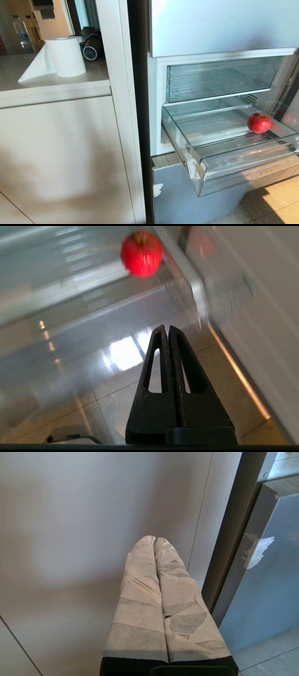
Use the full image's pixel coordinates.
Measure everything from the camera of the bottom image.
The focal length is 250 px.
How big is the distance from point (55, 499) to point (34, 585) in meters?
0.190

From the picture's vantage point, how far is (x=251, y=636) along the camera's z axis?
3.269 feet

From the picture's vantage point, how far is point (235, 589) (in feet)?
2.166

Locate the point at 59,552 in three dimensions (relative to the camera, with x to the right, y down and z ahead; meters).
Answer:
(-0.167, -0.021, 0.445)

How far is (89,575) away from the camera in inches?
20.47

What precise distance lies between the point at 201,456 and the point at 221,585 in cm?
39.5

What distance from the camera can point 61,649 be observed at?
2.202 ft

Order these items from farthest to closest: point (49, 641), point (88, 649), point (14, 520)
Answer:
point (88, 649)
point (49, 641)
point (14, 520)

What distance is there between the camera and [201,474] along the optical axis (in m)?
0.463

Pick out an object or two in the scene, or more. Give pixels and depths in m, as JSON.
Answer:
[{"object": "cabinet panel", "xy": [40, 515], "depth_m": 0.379}]

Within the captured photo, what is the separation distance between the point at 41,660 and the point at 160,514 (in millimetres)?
521

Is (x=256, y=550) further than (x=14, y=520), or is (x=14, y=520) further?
(x=256, y=550)

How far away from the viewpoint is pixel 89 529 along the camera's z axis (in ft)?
1.438

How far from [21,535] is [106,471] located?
171mm

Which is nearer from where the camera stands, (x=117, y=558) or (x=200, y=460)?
(x=200, y=460)

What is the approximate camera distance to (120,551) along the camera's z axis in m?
0.509

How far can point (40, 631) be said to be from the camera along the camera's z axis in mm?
580

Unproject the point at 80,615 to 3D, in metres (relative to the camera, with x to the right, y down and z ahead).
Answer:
(-0.172, 0.127, 0.599)
